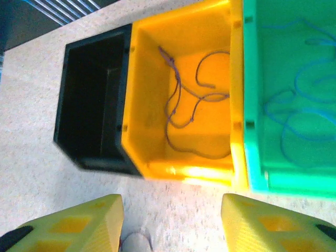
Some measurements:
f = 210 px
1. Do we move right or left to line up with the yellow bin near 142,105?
left
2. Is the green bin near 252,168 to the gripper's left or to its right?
right
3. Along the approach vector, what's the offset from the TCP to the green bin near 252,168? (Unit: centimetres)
about 7.0 centimetres
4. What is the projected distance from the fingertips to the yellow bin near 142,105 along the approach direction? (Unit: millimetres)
about 153 millimetres
